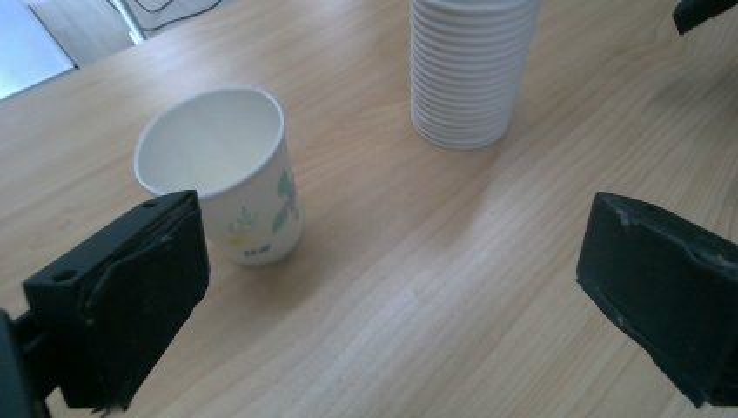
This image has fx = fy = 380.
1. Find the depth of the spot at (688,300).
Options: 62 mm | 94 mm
62 mm
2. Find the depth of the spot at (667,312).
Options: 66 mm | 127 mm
66 mm
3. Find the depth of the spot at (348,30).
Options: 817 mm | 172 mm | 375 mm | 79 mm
375 mm
